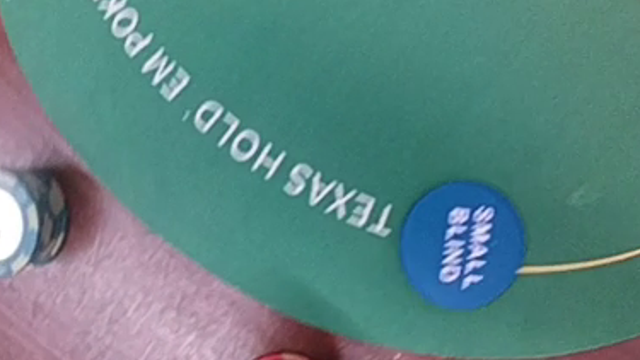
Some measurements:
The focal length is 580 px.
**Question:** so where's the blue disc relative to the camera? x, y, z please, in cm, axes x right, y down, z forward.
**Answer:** (5.7, 1.4, 21.5)

